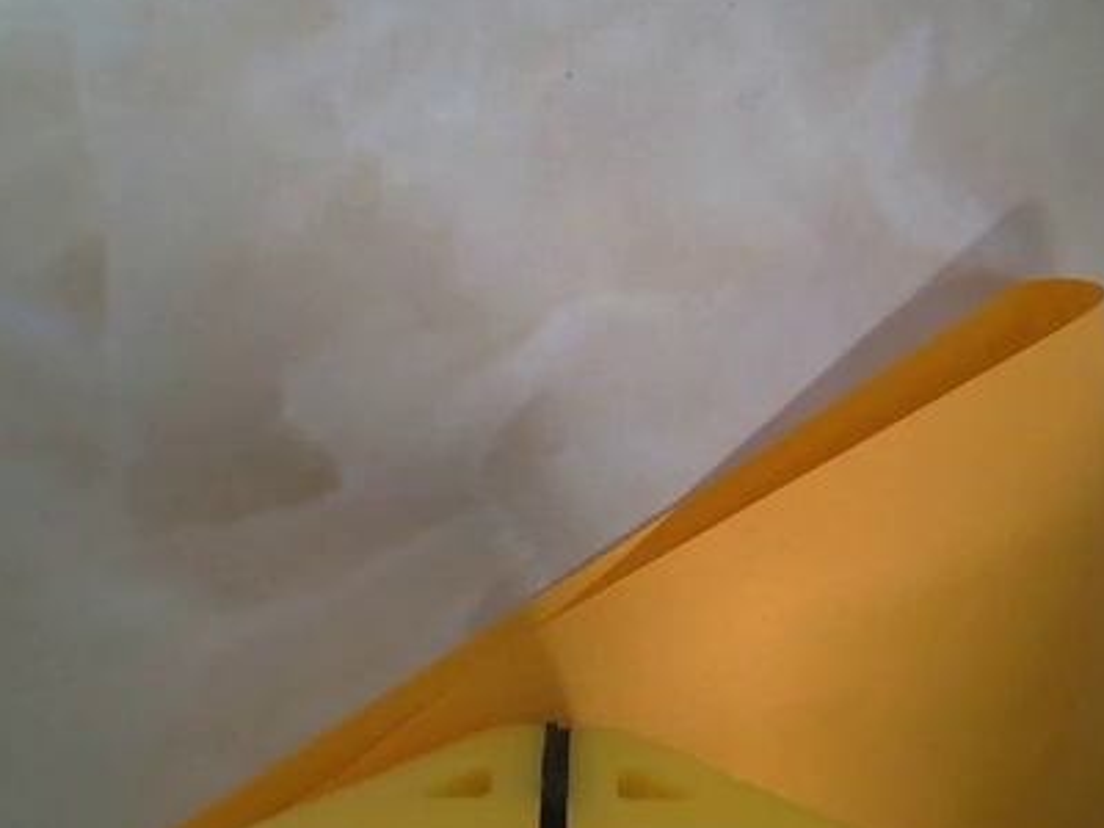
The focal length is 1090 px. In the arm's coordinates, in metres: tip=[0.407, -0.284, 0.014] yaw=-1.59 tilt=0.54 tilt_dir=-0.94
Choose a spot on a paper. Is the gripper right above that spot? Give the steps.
Paper: at (903, 625)
Spot straight below the gripper: (546, 775)
Offset right in the image ≈ 0.036 m
Offset up in the image ≈ 0.009 m
Image right, in the arm's axes = (cos(yaw), sin(yaw)) = (cos(-1.59), sin(-1.59)) = (-0.019, -1.000)
Image up, in the arm's axes = (-sin(yaw), cos(yaw)) = (1.000, -0.019)
Move = offset right × image right + offset up × image up = 0.036 × (-0.019, -1.000) + 0.009 × (1.000, -0.019) = (0.008, -0.036) m
New position = tip + move = (0.407, -0.284) + (0.008, -0.036) = (0.415, -0.320) m
Length of the move = √(0.008² + (-0.036)²) = 0.037 m
Lined up (within 0.02 m)? 0.037 ≥ 0.02, so no
